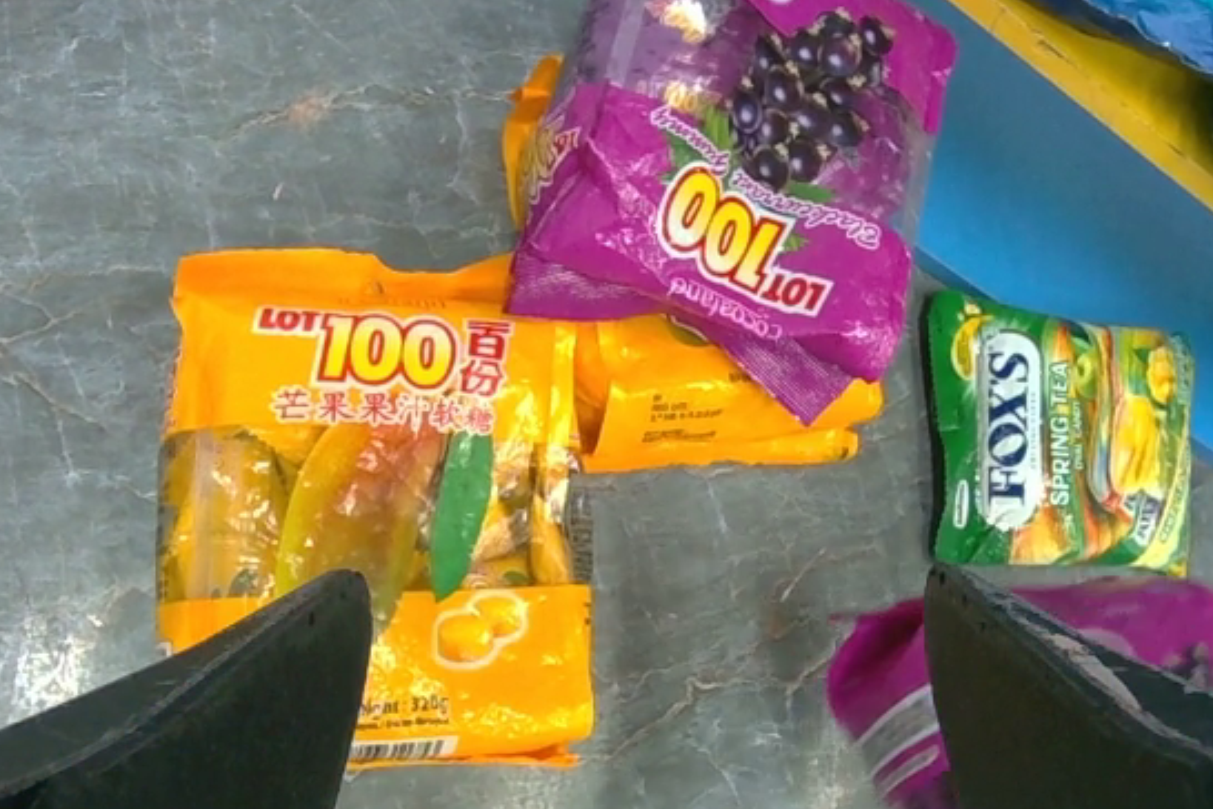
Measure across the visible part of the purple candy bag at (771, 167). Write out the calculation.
Physical size ≈ 12.8 cm
Opposite edges: (559, 91), (912, 219)
Size in the image = √((912 − 559)² + (219 − 91)²) = 375 px
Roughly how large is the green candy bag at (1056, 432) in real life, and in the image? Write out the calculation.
Physical size ≈ 12.2 cm
Opposite edges: (1053, 564), (1060, 322)
Size in the image = √((1060 − 1053)² + (564 − 322)²) = 242 px
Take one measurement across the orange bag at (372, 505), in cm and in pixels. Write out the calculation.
Physical size ≈ 16.0 cm
Opposite edges: (370, 256), (376, 762)
Size in the image = √((376 − 370)² + (762 − 256)²) = 506 px
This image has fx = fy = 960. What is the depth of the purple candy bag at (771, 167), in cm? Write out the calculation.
Distance = focal length × physical size / size in the image = 960 × 12.8 / 375 = 32.8 cm
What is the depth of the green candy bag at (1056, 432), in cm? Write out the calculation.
Distance = focal length × physical size / size in the image = 960 × 12.2 / 242 = 48.4 cm
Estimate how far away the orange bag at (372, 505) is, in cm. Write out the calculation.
Distance = focal length × physical size / size in the image = 960 × 16.0 / 506 = 30.4 cm
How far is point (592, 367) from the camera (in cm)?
34.3
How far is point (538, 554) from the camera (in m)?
0.33
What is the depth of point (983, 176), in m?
0.51
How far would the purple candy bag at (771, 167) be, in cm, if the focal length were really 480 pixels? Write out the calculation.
Distance = focal length × physical size / size in the image = 480 × 12.8 / 375 = 16.4 cm
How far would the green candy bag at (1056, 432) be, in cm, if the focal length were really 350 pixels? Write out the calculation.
Distance = focal length × physical size / size in the image = 350 × 12.2 / 242 = 17.6 cm
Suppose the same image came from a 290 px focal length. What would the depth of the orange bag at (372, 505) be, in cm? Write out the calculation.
Distance = focal length × physical size / size in the image = 290 × 16.0 / 506 = 9.2 cm
